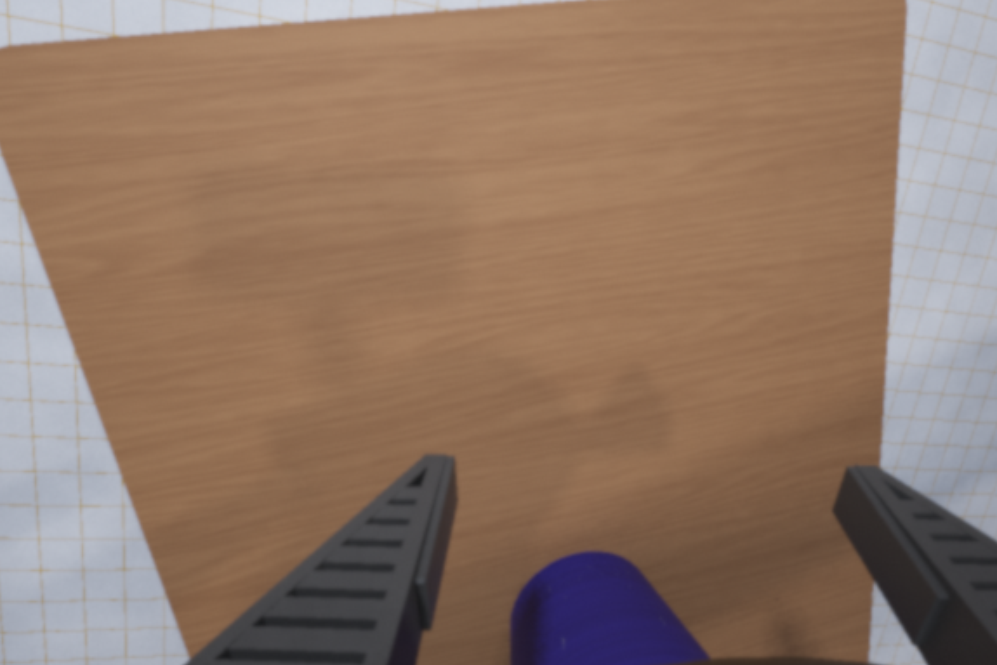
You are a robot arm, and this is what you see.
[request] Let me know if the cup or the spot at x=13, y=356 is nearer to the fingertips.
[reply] cup
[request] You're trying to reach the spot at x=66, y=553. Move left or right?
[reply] left
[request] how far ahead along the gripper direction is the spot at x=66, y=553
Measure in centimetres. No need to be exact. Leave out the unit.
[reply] 4
